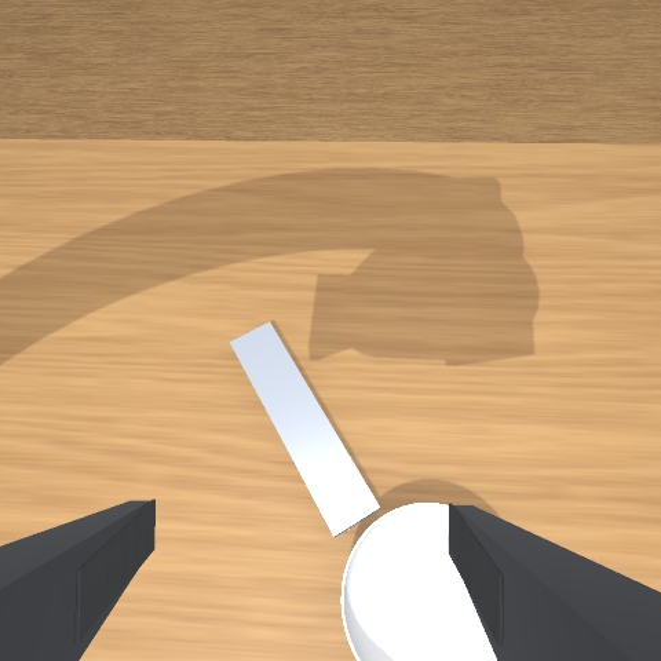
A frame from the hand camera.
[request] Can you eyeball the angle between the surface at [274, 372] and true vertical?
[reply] 90°
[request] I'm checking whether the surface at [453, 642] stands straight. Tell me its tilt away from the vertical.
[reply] 90°
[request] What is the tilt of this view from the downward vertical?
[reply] 28°
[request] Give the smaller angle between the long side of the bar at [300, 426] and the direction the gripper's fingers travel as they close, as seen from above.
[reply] 59°
